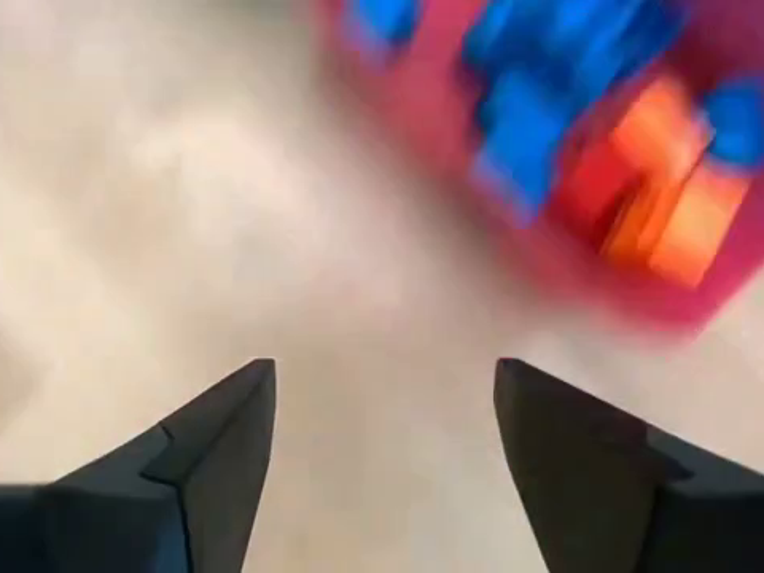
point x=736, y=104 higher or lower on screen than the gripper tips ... Higher.
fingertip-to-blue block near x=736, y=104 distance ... 19.3 cm.
